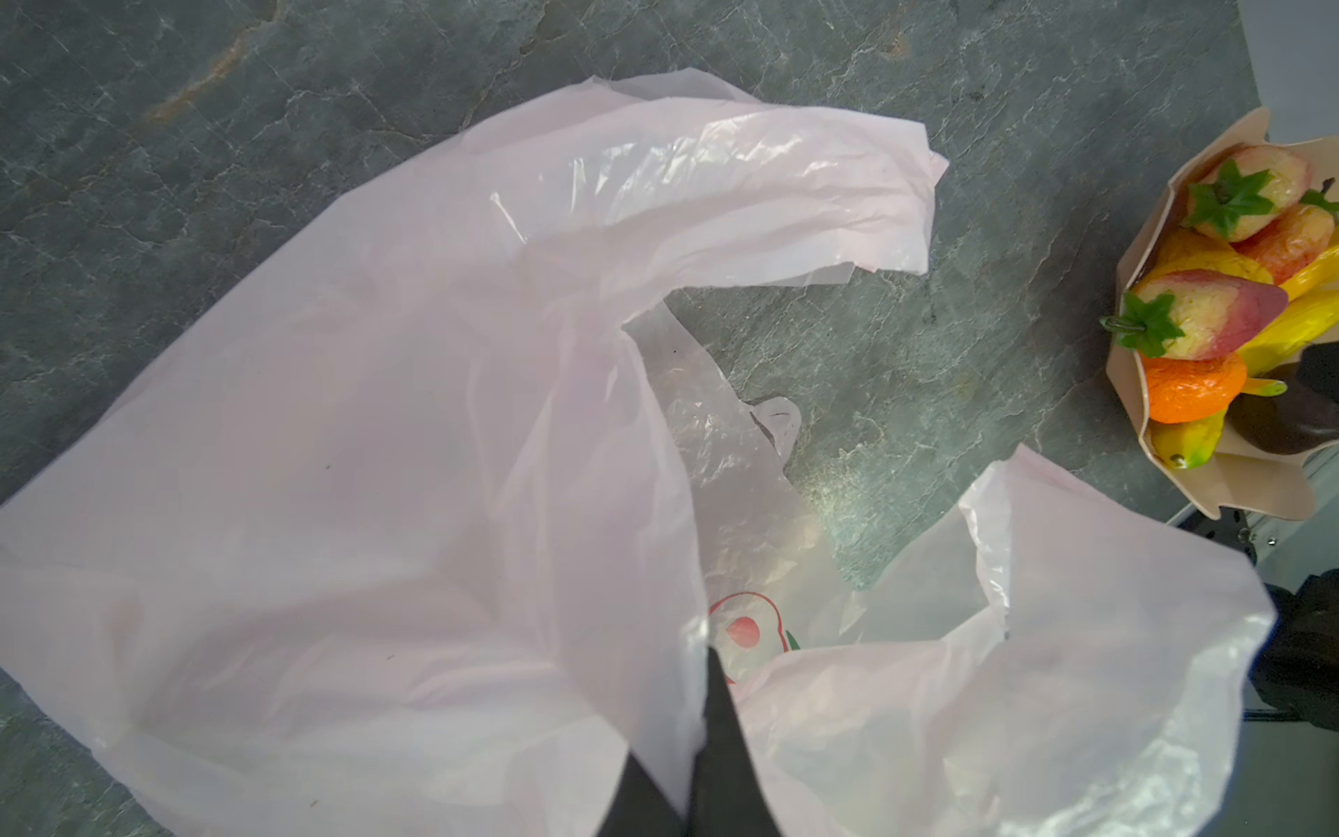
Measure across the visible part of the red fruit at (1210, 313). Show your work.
Real size: about 4.7 cm
Endpoints: (1210, 270), (1210, 358)
Size in pixels = 358 - 270 = 88 px
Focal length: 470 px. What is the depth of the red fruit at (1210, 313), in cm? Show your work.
Distance from the camera = focal length * real size / size in pixels = 470 * 4.7 / 88 = 25.1 cm
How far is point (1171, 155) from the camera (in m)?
0.363
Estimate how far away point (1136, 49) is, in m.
0.348
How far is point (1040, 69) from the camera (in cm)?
33.0
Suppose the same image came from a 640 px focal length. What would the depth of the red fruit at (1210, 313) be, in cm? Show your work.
Distance from the camera = focal length * real size / size in pixels = 640 * 4.7 / 88 = 34.2 cm
